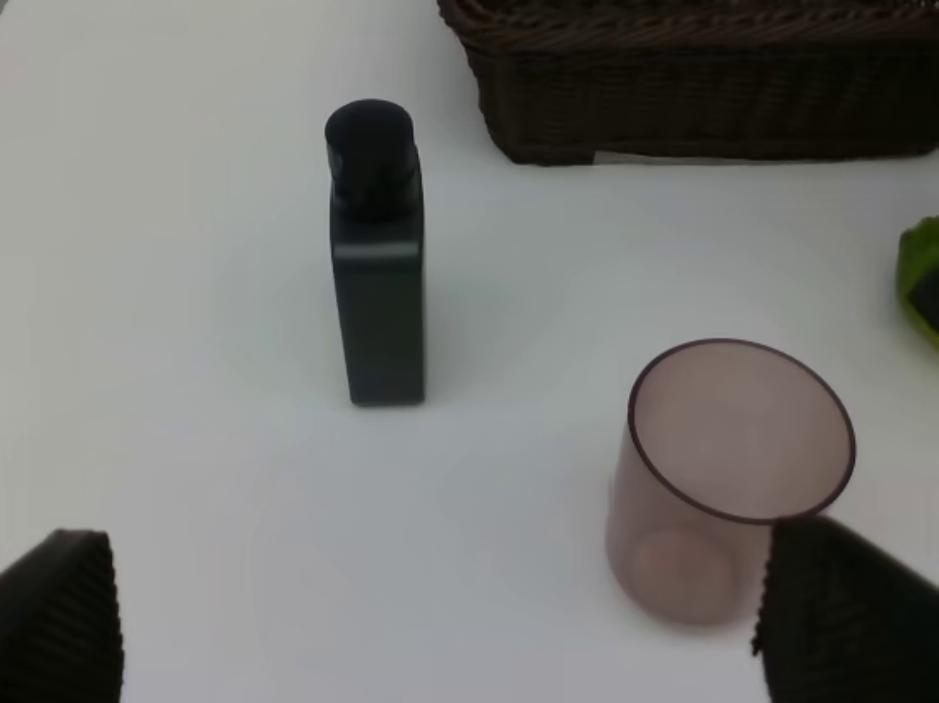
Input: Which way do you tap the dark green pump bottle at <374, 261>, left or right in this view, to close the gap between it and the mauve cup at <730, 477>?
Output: right
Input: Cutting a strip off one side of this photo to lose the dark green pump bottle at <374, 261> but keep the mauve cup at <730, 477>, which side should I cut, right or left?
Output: left
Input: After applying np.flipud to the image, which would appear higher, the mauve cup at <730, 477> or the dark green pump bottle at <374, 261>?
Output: the mauve cup
